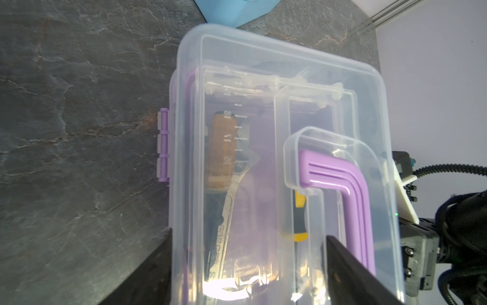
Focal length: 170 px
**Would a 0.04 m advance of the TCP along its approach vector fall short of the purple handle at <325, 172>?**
Nope.

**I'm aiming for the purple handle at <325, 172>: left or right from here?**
Right.

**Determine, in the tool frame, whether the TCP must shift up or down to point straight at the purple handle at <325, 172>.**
Up.

